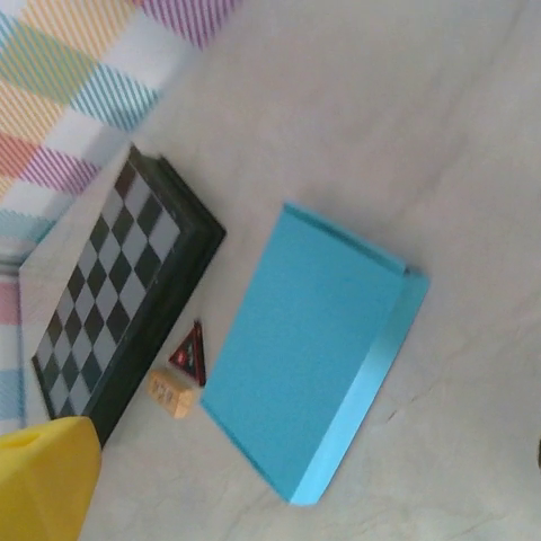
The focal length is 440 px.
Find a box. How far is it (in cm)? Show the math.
Position in the image: (313, 361)
Edges: (249, 461), (360, 239)
Span in pixels = √((360 - 249)² + (461 - 239)²) = 248 px
Real span ≈ 20.0 cm
Depth = focal length · real span / span in pixels = 440 · 20.0 / 248 = 35.5 cm
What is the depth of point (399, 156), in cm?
34.0
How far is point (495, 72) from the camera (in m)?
0.300
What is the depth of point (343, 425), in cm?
31.9
